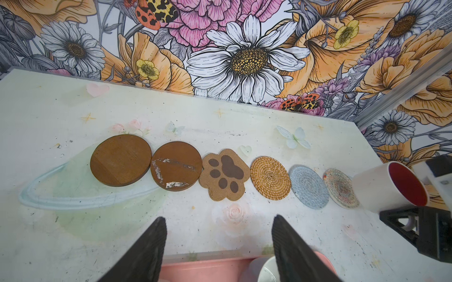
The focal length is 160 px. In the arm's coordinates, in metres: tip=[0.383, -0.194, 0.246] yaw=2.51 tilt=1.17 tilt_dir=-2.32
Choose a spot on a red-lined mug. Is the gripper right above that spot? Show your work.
Red-lined mug: pixel (388, 187)
Going straight down, the gripper lands at: (183, 260)
Gap right in the image ≈ 0.351 m
Gap up in the image ≈ 0.094 m
Image right, in the arm's axes = (cos(yaw), sin(yaw)) = (cos(2.51), sin(2.51)) = (-0.807, 0.590)
Image up, in the arm's axes = (-sin(yaw), cos(yaw)) = (-0.590, -0.807)
Move = gap right × image right + gap up × image up = 0.351 × (-0.807, 0.590) + 0.094 × (-0.590, -0.807) = (-0.339, 0.131) m
Goal = tip + move = (0.383, -0.194) + (-0.339, 0.131) = (0.044, -0.063) m
Length of the move = √((-0.339)² + 0.131²) = 0.363 m
Lined up (within 0.02 m)? 0.363 ≥ 0.02, so no
